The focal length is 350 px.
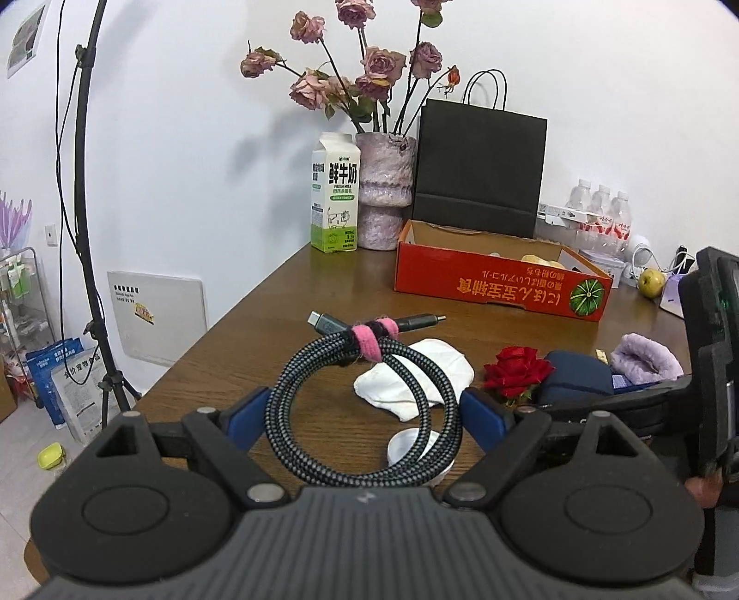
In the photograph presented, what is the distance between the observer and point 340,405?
256mm

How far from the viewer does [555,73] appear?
1.934ft

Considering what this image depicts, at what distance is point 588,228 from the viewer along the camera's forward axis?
675 mm

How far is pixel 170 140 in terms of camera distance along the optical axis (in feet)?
2.494

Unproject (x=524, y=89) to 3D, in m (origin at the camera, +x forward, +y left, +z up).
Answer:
(0.623, -0.364, 0.508)

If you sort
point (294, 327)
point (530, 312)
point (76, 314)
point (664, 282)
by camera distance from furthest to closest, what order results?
point (76, 314)
point (664, 282)
point (530, 312)
point (294, 327)

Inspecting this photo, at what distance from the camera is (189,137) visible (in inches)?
29.66

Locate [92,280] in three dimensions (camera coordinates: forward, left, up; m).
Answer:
(0.533, 0.559, 0.056)

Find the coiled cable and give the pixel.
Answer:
(365, 406)

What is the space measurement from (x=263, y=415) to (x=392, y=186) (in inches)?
23.30

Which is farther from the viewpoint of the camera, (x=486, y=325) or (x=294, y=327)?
(x=486, y=325)

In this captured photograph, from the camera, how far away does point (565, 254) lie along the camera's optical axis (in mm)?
599

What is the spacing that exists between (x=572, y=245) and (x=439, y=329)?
1.584ft

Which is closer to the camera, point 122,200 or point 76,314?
point 122,200

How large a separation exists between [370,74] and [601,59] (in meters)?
0.630

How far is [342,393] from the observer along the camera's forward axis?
270mm

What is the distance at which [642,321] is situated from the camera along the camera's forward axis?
0.464 meters

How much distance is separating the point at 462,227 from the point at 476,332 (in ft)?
1.113
